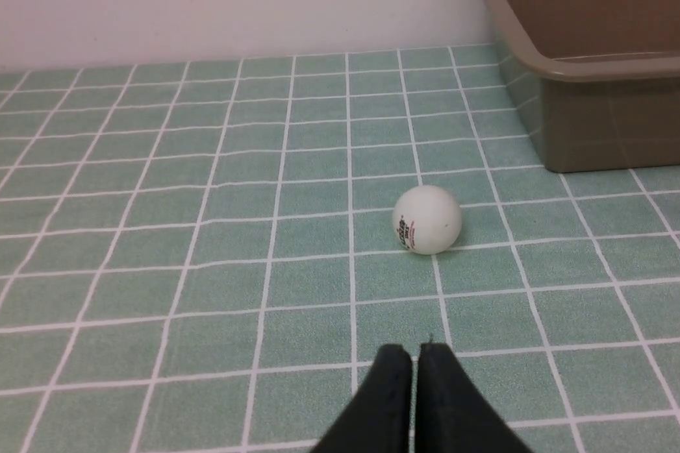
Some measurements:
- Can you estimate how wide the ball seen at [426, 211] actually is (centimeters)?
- 3.8 centimeters wide.
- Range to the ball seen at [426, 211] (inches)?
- Looks like 12.4 inches.
